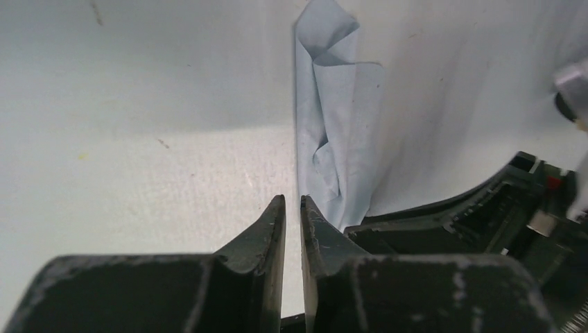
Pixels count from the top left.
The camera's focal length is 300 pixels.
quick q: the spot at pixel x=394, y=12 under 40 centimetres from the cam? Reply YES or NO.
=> YES
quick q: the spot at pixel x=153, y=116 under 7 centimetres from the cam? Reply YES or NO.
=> NO
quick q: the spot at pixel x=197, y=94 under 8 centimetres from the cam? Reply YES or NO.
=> NO
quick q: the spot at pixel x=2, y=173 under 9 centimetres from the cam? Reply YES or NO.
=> NO
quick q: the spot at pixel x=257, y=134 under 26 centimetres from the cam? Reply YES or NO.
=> YES
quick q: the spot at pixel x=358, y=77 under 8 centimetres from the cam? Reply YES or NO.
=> NO
